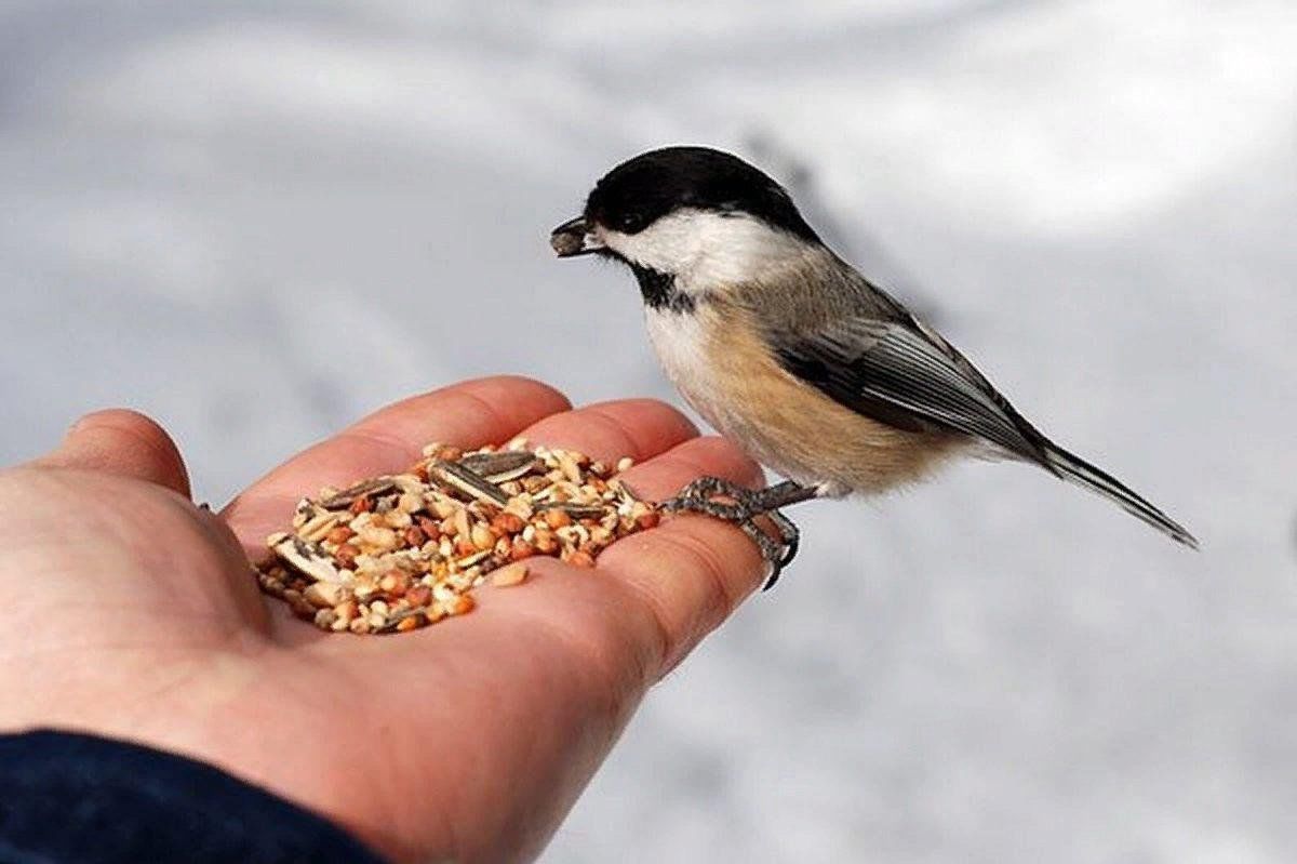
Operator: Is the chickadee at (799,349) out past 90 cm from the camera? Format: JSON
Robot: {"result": false}
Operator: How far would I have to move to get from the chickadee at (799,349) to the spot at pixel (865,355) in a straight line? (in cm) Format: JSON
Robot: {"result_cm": 1.5}
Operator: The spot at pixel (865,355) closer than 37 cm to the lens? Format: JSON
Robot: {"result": false}
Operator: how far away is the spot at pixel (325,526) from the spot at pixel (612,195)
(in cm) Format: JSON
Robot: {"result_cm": 7.6}
